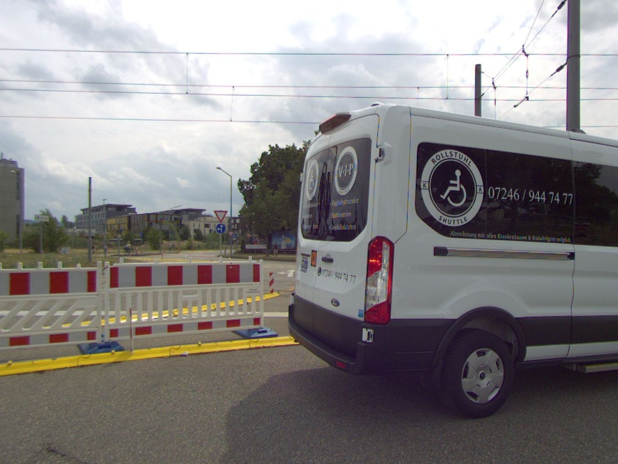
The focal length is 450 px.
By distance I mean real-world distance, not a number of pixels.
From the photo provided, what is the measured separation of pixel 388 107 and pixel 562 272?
2147 mm

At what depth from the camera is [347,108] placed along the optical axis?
11.4 feet

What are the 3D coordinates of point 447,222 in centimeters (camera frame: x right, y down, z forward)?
(111, -7, 357)

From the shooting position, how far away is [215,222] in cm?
2784

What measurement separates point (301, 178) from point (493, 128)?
170 cm

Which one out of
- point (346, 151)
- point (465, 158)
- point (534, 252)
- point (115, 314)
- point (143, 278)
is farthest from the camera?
point (115, 314)

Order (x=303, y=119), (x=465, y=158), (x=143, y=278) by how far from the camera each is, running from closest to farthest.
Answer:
(x=465, y=158)
(x=303, y=119)
(x=143, y=278)

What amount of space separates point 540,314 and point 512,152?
4.52ft

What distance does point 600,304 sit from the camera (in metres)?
4.17

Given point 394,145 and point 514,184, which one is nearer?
point 394,145

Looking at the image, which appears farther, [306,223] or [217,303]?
[217,303]

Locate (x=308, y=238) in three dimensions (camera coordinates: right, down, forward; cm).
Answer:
(0, 5, 385)

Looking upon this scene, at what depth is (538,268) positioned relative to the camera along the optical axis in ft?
12.7

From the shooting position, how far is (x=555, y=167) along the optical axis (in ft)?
13.1

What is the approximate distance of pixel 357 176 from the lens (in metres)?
3.29

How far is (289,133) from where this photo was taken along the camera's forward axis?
4.81m

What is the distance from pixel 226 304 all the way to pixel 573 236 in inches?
254

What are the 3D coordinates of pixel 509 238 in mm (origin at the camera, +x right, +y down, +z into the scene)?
(1679, 52, 3727)

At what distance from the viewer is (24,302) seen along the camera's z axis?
852 cm

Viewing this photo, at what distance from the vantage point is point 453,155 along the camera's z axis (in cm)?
356

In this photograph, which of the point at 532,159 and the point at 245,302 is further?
the point at 245,302

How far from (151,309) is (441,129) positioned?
20.2ft

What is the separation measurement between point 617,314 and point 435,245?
2170 millimetres
